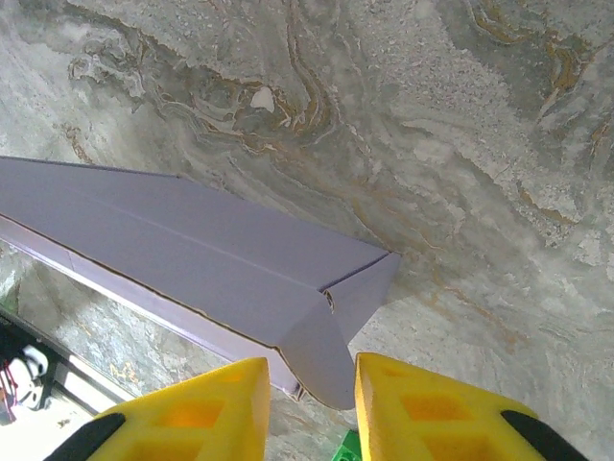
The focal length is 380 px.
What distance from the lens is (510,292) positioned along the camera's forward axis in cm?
23.1

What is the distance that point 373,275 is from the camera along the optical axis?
20.5cm

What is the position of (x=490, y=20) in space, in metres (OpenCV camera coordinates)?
(0.113, -0.130, 0.229)

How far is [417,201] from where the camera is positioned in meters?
0.25

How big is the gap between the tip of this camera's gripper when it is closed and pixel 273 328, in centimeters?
2.4

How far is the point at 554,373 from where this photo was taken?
224mm

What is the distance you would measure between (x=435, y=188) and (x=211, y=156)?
0.587 ft

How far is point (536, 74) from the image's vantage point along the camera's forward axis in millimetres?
221

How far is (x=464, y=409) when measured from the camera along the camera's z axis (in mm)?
65

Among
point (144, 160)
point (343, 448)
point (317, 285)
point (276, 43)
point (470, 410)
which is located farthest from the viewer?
point (144, 160)

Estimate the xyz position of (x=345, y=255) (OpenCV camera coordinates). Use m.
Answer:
(0.022, 0.014, 0.217)

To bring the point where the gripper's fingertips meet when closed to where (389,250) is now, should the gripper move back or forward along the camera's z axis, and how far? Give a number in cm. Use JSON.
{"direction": "forward", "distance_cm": 16.5}

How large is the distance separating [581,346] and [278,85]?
26.4 cm

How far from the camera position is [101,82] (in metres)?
0.35

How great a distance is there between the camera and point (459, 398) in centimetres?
6.9

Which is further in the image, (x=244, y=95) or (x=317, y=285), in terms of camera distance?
(x=244, y=95)

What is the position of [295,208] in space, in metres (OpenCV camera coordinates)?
(-0.010, -0.017, 0.284)

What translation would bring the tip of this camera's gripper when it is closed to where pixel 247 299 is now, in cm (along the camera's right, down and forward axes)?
(-2.2, -1.2, 3.5)

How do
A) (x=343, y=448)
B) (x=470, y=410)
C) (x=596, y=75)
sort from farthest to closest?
1. (x=343, y=448)
2. (x=596, y=75)
3. (x=470, y=410)

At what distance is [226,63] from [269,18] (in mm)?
48

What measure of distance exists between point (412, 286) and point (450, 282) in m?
0.03

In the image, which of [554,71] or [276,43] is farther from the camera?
[276,43]

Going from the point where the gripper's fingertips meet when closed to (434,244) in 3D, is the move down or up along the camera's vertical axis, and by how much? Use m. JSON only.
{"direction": "up", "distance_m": 0.027}

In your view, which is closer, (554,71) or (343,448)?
(554,71)

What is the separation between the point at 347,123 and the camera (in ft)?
0.87

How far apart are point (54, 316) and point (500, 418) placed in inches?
17.78

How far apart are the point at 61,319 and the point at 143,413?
15.79 inches
